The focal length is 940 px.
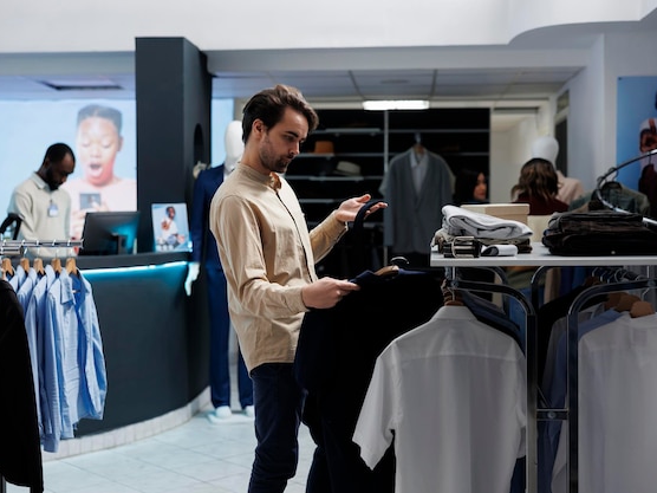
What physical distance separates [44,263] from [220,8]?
3.26 meters

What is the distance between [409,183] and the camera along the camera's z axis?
8650mm

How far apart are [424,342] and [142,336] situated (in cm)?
317

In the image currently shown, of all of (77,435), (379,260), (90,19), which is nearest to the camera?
(77,435)

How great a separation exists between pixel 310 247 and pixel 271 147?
1.19ft

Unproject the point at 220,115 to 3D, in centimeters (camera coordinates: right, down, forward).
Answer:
(-124, -151, 1084)

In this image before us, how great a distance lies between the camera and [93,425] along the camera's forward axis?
5.25 meters

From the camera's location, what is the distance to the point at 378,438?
8.53 ft

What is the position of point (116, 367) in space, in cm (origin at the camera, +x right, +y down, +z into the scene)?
(-120, 68, 534)

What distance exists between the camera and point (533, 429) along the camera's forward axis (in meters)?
2.61

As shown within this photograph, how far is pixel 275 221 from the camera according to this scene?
2904 millimetres

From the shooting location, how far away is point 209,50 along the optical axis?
24.3 feet

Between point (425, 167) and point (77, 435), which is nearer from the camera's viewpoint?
point (77, 435)

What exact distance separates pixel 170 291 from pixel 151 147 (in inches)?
54.1

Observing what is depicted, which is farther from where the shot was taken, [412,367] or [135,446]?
[135,446]

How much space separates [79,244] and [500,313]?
1.65m

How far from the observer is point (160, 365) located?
5.70 metres

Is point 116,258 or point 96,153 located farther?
point 96,153

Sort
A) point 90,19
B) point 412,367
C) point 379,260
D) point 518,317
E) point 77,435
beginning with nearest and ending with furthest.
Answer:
1. point 412,367
2. point 518,317
3. point 77,435
4. point 90,19
5. point 379,260

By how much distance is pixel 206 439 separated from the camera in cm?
562

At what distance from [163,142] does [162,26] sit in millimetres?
1071

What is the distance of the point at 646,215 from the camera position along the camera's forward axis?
6.28 meters

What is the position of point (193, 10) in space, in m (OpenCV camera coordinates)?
(-1.04, -1.82, 7.26)
